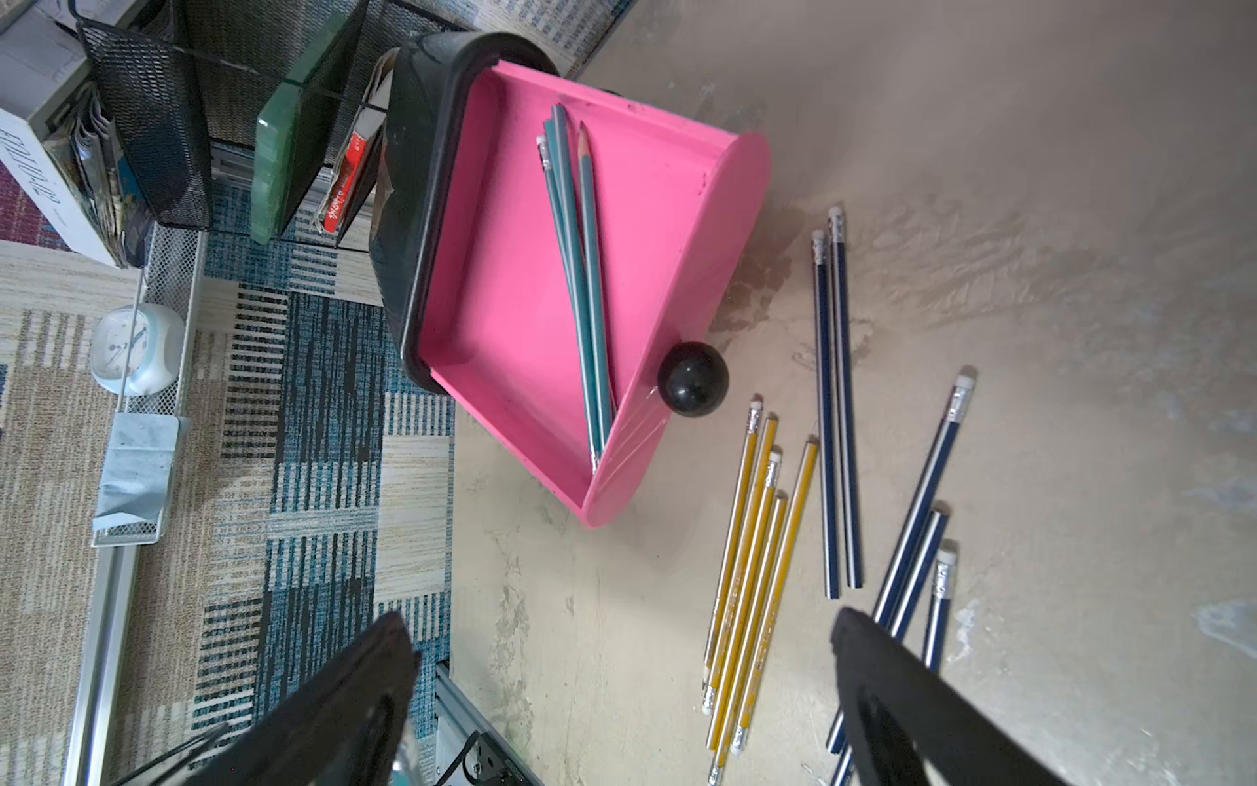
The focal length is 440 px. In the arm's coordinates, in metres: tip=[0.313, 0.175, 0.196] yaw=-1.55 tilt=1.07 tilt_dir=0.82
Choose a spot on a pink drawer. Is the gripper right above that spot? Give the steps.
Pink drawer: pixel (503, 273)
Going straight down, the gripper lands at: (932, 560)
Gap right in the image ~ -0.177 m
Gap up in the image ~ 0.156 m
Image right, in the arm's axes = (cos(yaw), sin(yaw)) = (cos(-1.55), sin(-1.55)) = (0.021, -1.000)
Image up, in the arm's axes = (-sin(yaw), cos(yaw)) = (1.000, 0.021)
Move = gap right * image right + gap up * image up = -0.177 * (0.021, -1.000) + 0.156 * (1.000, 0.021) = (0.152, 0.180) m
Goal = tip + move = (0.313, 0.175) + (0.152, 0.180) = (0.465, 0.355) m
Distance to move = sqrt(0.152**2 + 0.180**2) = 0.236 m
Lined up (within 0.02 m)? 0.236 >= 0.02, so no
